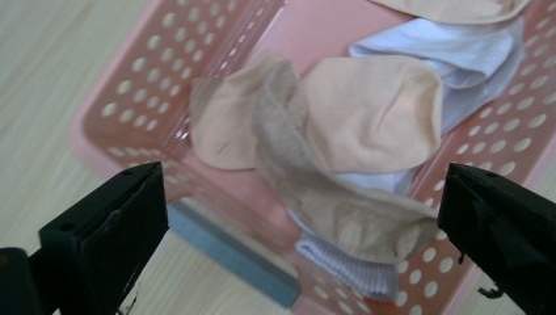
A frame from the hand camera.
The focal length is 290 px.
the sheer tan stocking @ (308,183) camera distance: 180 mm
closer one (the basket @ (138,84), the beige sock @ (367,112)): the basket
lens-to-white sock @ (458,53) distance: 185 mm
